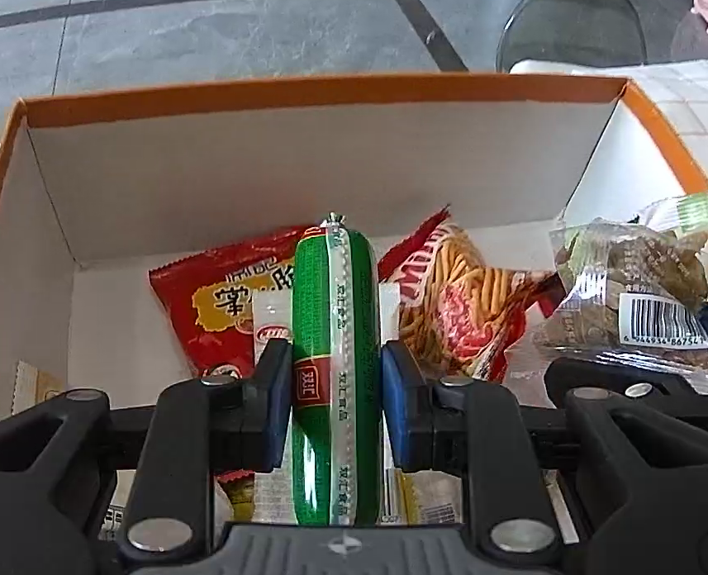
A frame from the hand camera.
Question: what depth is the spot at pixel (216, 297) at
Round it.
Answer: approximately 28 centimeters

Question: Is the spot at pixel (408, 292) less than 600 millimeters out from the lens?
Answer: yes

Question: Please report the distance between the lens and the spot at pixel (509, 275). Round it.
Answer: approximately 27 centimeters

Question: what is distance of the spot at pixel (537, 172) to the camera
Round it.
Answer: approximately 33 centimeters

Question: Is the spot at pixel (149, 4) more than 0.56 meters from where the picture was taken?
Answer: yes

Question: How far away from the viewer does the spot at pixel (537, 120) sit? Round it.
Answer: approximately 29 centimeters

